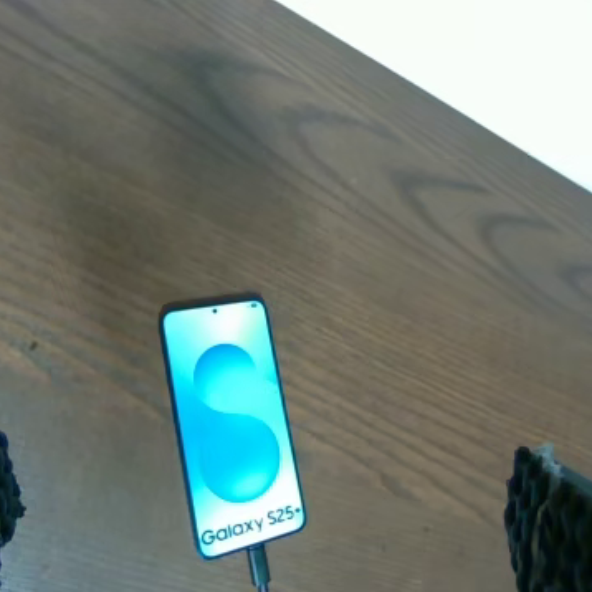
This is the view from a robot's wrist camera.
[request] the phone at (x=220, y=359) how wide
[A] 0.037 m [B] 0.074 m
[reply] B
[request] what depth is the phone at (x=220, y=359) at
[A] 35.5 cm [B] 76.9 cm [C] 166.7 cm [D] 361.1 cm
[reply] A
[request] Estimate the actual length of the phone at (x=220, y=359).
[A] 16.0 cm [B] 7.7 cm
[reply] A
